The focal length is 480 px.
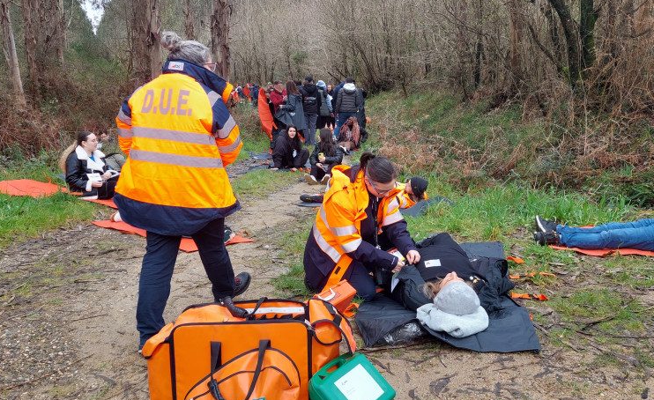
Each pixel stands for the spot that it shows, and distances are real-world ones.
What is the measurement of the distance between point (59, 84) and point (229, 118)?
12071 mm

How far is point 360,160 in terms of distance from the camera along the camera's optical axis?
11.2 ft

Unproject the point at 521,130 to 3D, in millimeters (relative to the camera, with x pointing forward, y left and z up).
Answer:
(9129, -3656, 1302)

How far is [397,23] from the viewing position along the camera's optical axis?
17419 mm

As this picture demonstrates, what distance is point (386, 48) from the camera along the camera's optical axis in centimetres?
1879

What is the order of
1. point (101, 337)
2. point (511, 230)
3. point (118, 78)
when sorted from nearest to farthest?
point (101, 337) < point (511, 230) < point (118, 78)

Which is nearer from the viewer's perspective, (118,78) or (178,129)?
(178,129)

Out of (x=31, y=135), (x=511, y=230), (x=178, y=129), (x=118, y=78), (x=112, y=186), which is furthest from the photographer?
(x=118, y=78)

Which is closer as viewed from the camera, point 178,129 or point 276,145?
point 178,129

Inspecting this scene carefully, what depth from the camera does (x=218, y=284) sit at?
3228mm

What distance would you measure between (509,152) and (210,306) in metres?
7.30

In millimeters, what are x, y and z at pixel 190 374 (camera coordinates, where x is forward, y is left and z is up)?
(2263, 637, -818)

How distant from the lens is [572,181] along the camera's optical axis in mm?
7120

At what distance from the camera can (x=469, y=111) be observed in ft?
39.8

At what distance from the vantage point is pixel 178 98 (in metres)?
2.70

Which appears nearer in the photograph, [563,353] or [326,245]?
[563,353]

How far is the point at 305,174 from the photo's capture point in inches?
354

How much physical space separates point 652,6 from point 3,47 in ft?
47.1

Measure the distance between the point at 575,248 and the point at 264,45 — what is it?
31990mm

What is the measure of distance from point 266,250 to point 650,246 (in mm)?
3639

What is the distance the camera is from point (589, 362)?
9.23ft

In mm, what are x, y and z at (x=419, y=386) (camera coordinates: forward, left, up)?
(2678, -514, -1030)

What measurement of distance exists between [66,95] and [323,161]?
26.8 ft
